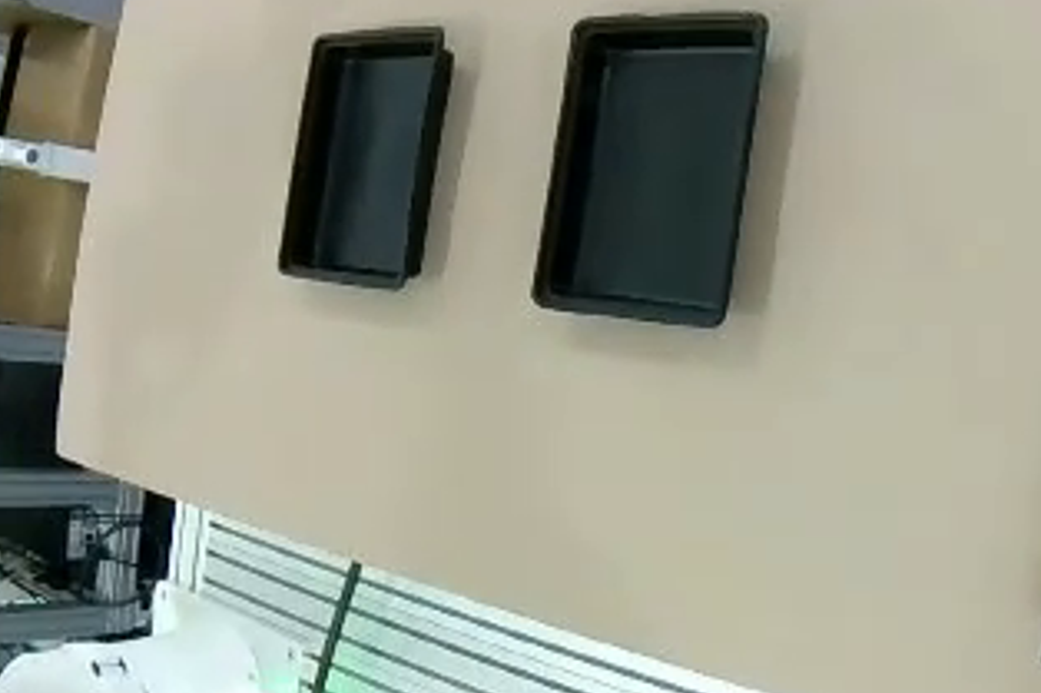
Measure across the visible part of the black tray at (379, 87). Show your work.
Actual span ≈ 19.2 cm
Opposite edges: (346, 284), (385, 31)
Span in pixels = √((385 - 346)² + (284 - 31)²) = 256 px
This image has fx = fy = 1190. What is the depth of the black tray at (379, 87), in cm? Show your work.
Distance = focal length × actual span / span in pixels = 1190 × 19.2 / 256 = 89.2 cm
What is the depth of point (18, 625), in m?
2.075
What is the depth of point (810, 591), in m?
0.678
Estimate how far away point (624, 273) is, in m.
0.752
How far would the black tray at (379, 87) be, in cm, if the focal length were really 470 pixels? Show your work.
Distance = focal length × actual span / span in pixels = 470 × 19.2 / 256 = 35.2 cm
